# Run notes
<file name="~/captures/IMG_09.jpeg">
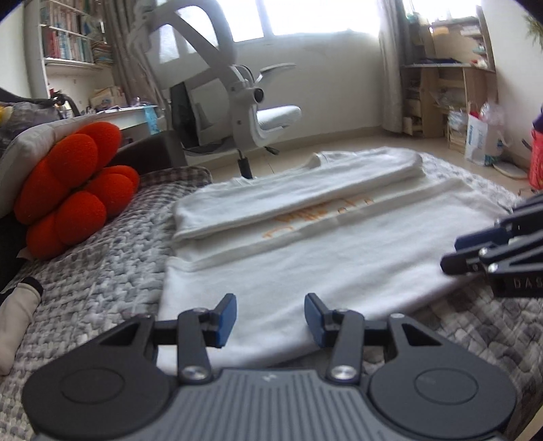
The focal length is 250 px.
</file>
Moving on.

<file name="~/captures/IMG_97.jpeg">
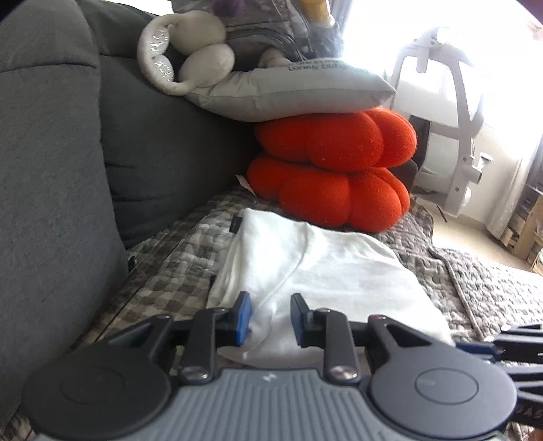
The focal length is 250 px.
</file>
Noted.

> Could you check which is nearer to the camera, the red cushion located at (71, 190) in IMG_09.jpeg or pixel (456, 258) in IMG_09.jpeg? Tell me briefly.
Pixel (456, 258) in IMG_09.jpeg, it seems.
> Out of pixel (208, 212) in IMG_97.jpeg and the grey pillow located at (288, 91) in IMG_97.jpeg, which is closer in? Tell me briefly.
Closer: the grey pillow located at (288, 91) in IMG_97.jpeg
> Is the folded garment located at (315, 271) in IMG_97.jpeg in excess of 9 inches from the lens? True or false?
false
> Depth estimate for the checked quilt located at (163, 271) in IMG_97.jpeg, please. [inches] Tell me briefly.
I'd say 11.7 inches.
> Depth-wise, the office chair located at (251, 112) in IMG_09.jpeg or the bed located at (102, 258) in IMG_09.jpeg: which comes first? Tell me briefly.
The nearer one is the bed.
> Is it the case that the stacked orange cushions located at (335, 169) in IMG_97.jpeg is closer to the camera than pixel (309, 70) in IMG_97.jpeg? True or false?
false
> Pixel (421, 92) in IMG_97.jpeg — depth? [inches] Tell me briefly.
I'd estimate 27.8 inches.
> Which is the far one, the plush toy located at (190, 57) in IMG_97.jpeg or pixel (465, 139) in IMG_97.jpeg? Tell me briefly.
It would be pixel (465, 139) in IMG_97.jpeg.
